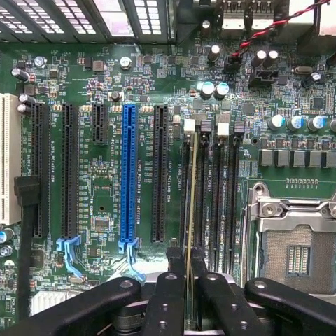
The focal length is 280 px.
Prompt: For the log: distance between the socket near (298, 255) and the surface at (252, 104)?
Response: 11 centimetres.

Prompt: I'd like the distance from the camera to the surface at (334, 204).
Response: 18 centimetres.

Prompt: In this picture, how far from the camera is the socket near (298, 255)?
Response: 18 centimetres.

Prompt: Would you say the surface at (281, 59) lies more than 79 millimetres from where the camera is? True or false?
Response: True.

